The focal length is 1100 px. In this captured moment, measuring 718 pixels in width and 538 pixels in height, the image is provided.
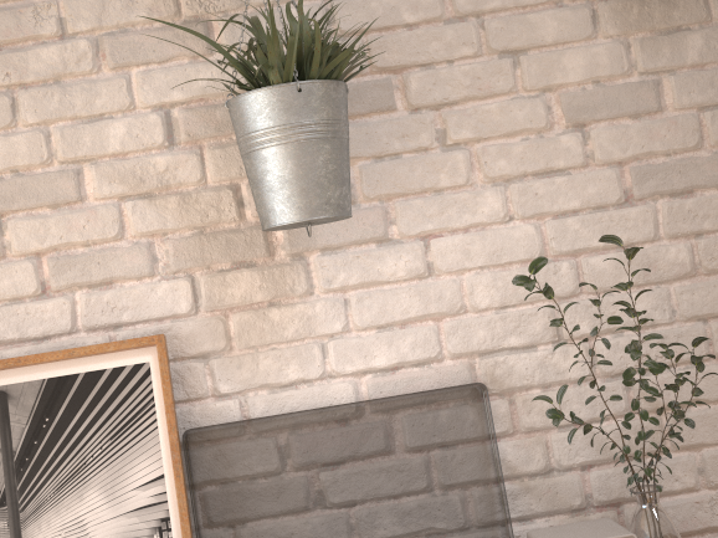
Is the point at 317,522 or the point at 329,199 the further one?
the point at 317,522

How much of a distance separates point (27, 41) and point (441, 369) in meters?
0.89

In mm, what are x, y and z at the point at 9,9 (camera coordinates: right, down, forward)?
(-592, -439, 1831)

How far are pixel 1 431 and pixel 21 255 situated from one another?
294 millimetres

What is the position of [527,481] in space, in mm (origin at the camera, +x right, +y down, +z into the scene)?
(283, 358, 1875)

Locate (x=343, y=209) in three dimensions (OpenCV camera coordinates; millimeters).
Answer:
(-24, -89, 1646)

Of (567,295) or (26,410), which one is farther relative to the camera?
(567,295)

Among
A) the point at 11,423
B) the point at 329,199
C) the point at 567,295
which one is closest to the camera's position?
the point at 329,199

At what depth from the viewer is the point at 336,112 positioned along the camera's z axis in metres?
1.63

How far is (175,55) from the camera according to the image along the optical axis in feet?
6.07

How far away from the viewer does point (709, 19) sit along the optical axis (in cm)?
192

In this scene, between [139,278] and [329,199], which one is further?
[139,278]

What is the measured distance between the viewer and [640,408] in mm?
1709

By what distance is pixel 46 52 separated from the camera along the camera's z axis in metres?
1.83

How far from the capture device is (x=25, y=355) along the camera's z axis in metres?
1.76

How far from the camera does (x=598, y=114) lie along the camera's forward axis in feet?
6.24

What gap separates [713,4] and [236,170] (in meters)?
0.87

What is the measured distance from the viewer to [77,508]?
5.71ft

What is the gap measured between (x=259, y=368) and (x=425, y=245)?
0.35 meters

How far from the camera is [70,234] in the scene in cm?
183

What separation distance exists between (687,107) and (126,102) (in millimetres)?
958

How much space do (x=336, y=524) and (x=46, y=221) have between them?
2.29 ft

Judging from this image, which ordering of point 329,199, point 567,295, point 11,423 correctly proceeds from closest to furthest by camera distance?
point 329,199 → point 11,423 → point 567,295
